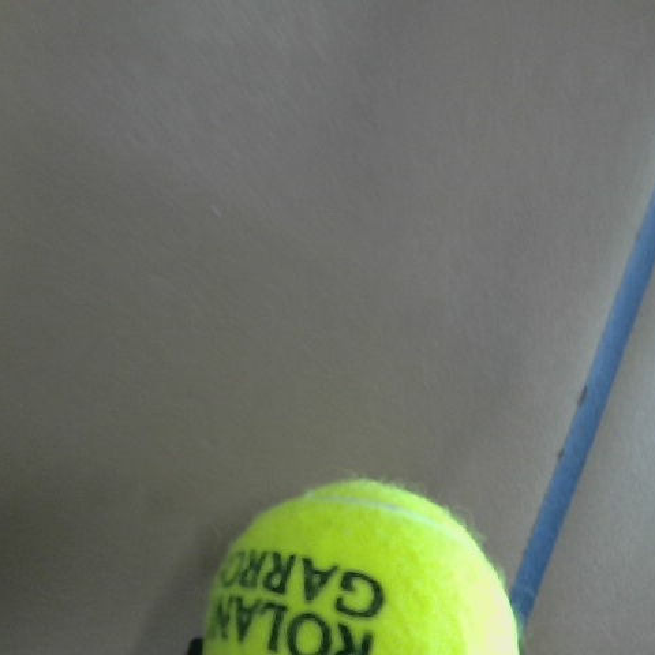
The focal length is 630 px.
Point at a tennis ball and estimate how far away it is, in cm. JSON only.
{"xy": [358, 566], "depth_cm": 11.5}
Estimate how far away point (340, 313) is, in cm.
18.7
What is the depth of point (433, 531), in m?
0.124
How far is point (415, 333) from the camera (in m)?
0.194
